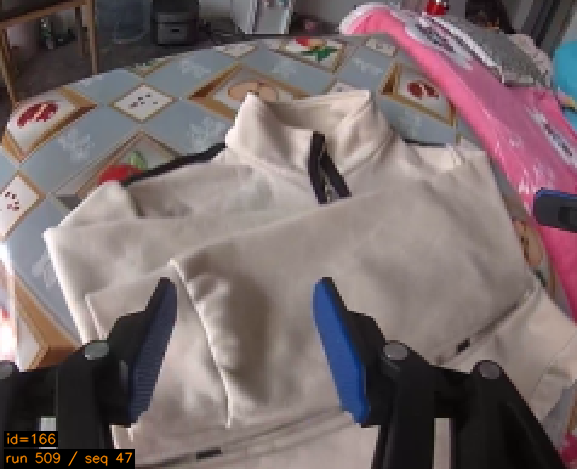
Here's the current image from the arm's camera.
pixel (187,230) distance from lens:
257 mm.
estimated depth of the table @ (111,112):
339 mm.
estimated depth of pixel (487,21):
1128 mm.
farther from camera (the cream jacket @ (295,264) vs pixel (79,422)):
The cream jacket @ (295,264).
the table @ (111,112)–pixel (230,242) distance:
240 mm.
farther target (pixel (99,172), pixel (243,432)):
Pixel (99,172).
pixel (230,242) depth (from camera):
255 mm.
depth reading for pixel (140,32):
1307 mm.
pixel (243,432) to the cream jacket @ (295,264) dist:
137 mm.
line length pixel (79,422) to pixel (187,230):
216 mm.
